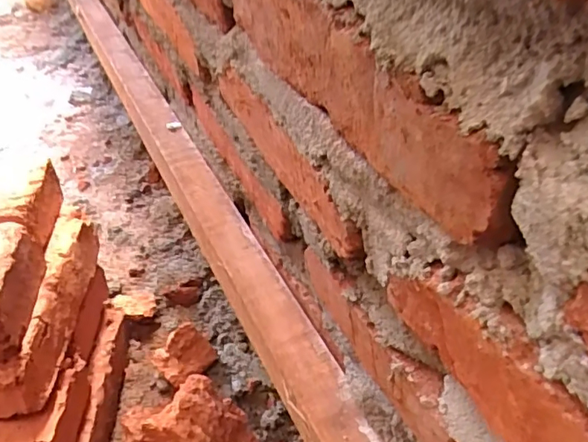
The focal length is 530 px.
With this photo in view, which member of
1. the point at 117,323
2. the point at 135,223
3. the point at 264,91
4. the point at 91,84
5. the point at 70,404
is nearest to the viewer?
the point at 264,91

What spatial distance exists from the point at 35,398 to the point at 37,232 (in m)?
0.132

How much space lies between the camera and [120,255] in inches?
25.40

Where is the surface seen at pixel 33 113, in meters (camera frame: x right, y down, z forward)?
(-0.412, -0.169, 0.851)

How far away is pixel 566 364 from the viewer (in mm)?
141

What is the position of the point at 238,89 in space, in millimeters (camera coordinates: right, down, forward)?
(-33, -79, 322)

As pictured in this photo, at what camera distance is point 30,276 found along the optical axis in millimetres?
403

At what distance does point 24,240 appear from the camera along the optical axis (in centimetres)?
40.3

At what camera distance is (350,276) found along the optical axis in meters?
0.281

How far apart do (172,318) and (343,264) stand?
340mm

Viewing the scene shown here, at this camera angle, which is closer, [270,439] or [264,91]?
[264,91]

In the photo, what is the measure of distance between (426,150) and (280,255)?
24.9cm

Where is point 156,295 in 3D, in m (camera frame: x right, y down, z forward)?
(-0.149, 0.081, 0.580)

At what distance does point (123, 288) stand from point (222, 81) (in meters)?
0.335

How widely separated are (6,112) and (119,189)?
1.089 feet

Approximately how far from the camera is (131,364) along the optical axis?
536 mm

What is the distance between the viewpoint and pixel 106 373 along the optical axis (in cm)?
48.3

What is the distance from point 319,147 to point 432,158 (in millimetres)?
84

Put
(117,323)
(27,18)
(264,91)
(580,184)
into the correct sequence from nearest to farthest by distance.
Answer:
1. (580,184)
2. (264,91)
3. (117,323)
4. (27,18)

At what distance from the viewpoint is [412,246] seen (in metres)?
0.202

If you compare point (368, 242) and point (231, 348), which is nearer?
point (368, 242)

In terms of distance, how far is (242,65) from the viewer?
0.300 meters

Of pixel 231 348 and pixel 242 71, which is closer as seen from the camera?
pixel 242 71
